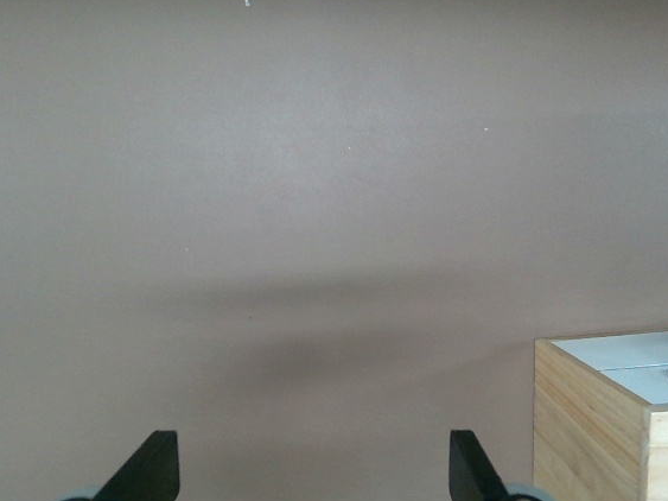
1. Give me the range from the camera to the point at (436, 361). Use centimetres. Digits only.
57.5
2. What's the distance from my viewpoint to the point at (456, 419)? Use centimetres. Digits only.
58.6
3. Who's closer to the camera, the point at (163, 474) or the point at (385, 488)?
point at (163, 474)
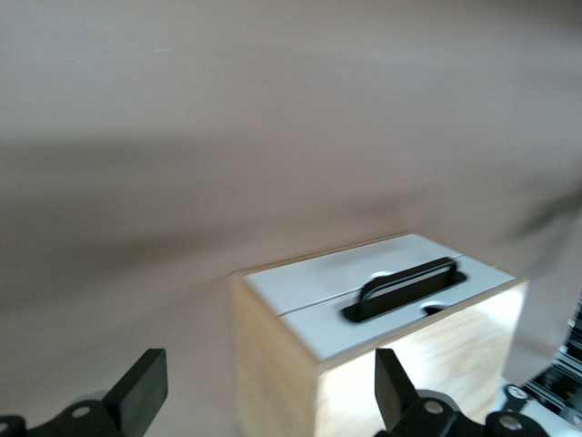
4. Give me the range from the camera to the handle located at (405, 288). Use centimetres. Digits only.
40.7
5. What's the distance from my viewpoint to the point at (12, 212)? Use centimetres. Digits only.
32.4
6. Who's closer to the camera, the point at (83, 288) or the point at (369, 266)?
point at (83, 288)
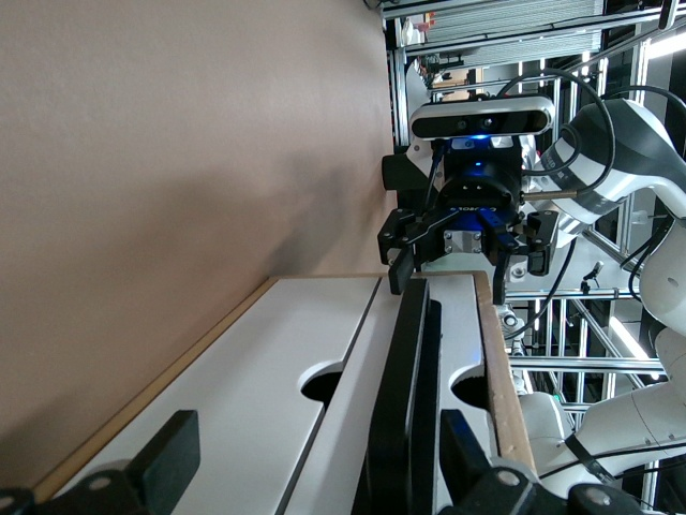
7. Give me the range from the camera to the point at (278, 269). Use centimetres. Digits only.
43.6
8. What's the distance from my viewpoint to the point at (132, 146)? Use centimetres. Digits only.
24.2
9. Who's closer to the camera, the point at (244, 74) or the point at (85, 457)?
point at (85, 457)
